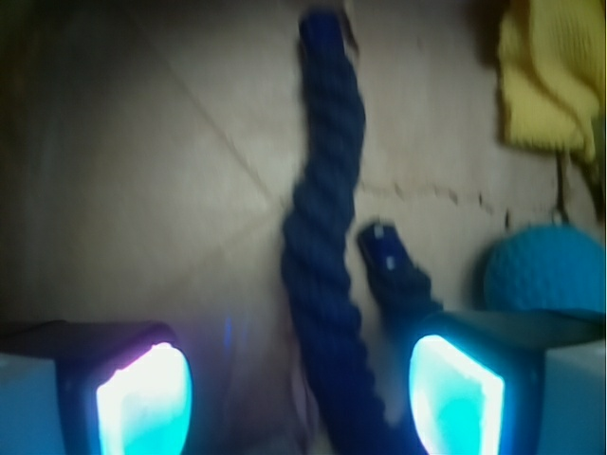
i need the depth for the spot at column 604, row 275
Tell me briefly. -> 3.7 inches.
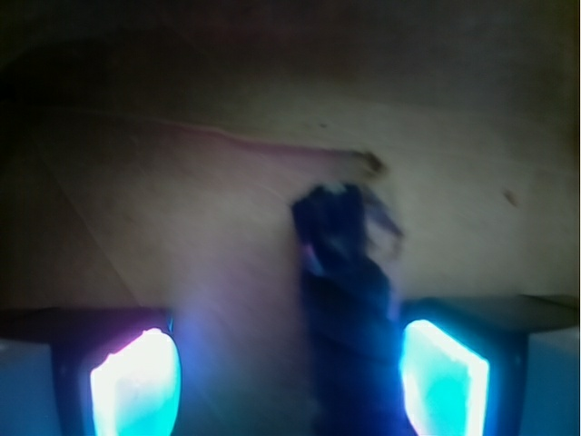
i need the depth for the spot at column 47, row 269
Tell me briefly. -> 3.5 inches.
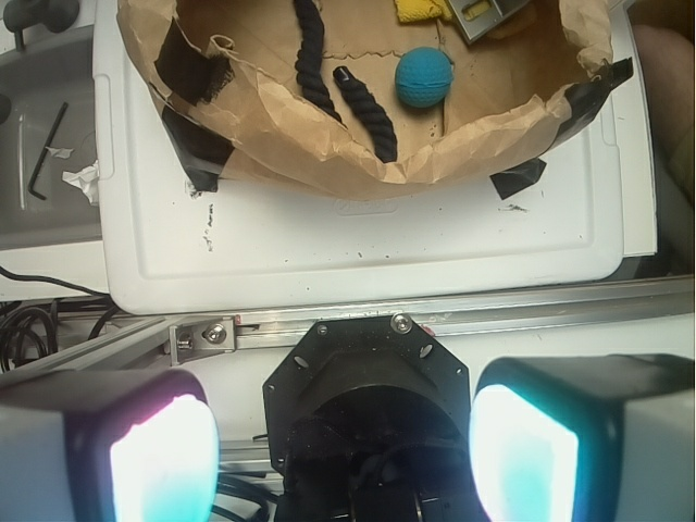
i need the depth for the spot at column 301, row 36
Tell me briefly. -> 11.4 inches.
